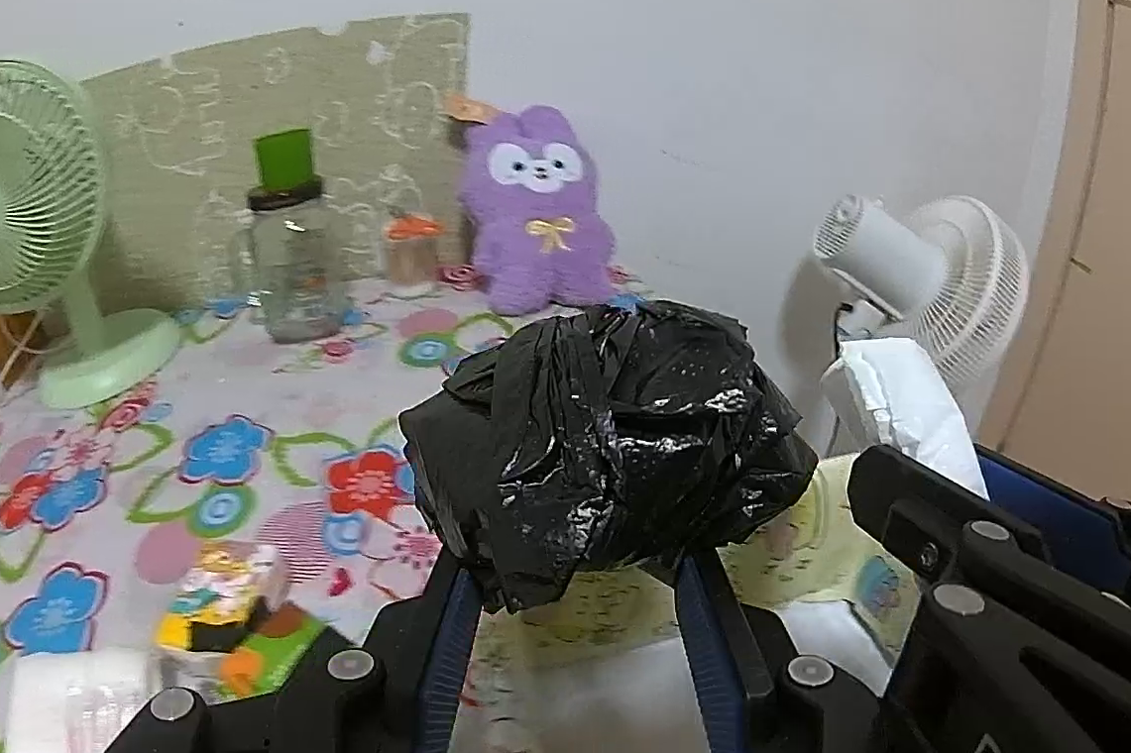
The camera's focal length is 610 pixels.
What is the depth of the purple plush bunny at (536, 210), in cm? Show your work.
Real size ≈ 11.8 cm
Edges: (475, 224), (595, 198)
Size in pixels = √((595 - 475)² + (224 - 198)²) = 123 px
Distance from the camera = focal length × real size / size in pixels = 610 × 11.8 / 123 = 58.5 cm
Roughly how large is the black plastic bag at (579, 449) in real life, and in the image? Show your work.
Real size ≈ 6.9 cm
Edges: (416, 502), (776, 387)
Size in pixels = √((776 - 416)² + (502 - 387)²) = 378 px
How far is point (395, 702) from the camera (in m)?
0.071
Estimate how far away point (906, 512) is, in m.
0.099
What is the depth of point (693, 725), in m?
0.227
